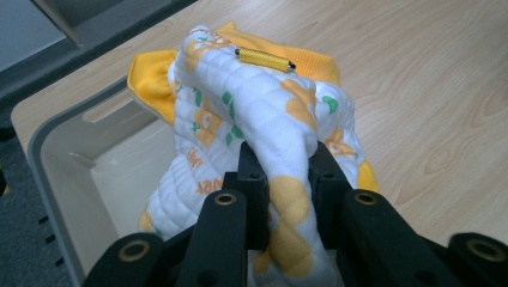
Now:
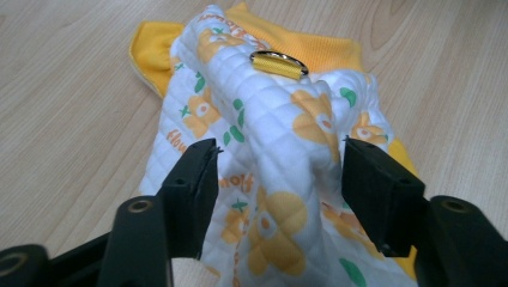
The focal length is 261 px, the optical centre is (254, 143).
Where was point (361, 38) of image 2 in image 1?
[479, 107]
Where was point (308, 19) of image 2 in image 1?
[448, 88]
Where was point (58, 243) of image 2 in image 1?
hidden
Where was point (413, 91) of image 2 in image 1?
[505, 143]
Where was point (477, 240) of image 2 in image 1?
on the gripper
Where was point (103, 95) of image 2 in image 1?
hidden
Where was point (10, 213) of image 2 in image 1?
hidden
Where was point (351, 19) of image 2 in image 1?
[475, 95]
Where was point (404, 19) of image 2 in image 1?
out of view
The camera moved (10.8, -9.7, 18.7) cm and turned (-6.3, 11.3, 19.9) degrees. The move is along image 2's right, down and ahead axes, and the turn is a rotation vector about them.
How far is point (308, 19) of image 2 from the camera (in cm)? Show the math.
In image 1: (448, 88)
Lens distortion: small
With the camera's turn undone = (448, 88) rotated by (6.3, -11.3, -19.9) degrees = (353, 14)
Parallax in x = 353 - 308 = 45 px
Pixels from centre = 353 - 254 = 99 px
Depth = (focal length * move right - pixels from centre * move ahead) / parallax = (261 * 10.8 - 99 * 18.7) / 45 = (2818.8 - 1851.3) / 45 = 967.5 / 45 = 21.5 cm
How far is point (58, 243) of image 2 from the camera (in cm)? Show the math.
In image 1: hidden, so can't triangulate
Depth ≈ 16.0 cm
